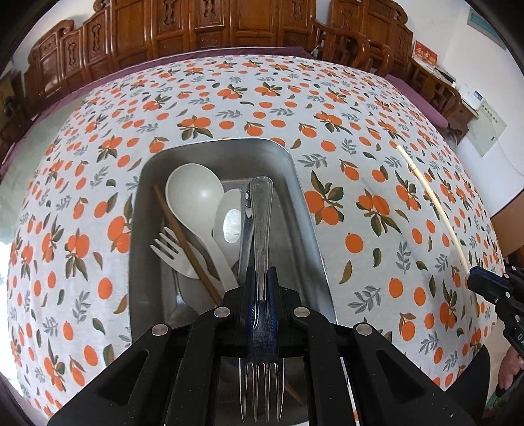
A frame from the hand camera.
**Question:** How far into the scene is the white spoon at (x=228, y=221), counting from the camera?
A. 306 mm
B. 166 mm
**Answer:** B

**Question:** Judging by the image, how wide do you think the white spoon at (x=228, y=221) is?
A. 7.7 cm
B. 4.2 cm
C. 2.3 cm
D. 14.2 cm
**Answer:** C

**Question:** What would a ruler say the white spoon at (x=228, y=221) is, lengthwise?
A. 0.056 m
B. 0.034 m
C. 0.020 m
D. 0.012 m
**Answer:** A

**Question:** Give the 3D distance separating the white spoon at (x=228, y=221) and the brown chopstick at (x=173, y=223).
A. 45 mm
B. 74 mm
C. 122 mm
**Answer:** A

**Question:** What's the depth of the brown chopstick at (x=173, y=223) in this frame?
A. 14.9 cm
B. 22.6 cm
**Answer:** A

